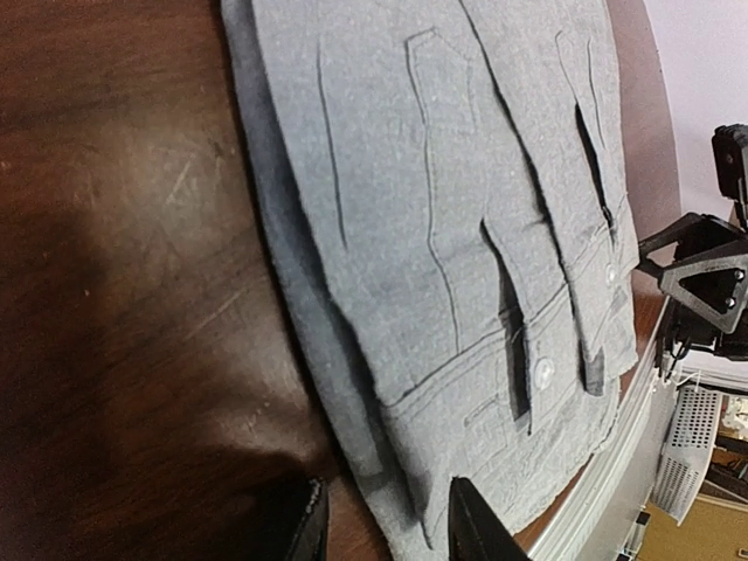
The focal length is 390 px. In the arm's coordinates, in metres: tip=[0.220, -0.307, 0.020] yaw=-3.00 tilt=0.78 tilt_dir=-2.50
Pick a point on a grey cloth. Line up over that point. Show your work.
Grey cloth: at (435, 140)
Spot straight below the gripper: (366, 482)
Error right in the image: about 0.020 m
Error up in the image: about 0.094 m
Image right, in the arm's axes = (cos(yaw), sin(yaw)) = (cos(-3.00), sin(-3.00)) = (-0.990, -0.141)
Image up, in the arm's axes = (-sin(yaw), cos(yaw)) = (0.141, -0.990)
Move = error right * image right + error up * image up = 0.020 * (-0.990, -0.141) + 0.094 * (0.141, -0.990) = (-0.007, -0.096) m
Target = tip + move = (0.220, -0.307) + (-0.007, -0.096) = (0.213, -0.403) m
Distance to move = sqrt((-0.007)^2 + (-0.096)^2) = 0.096 m
Lined up to begin with (within 0.02 m)? 0.096 >= 0.02, so no
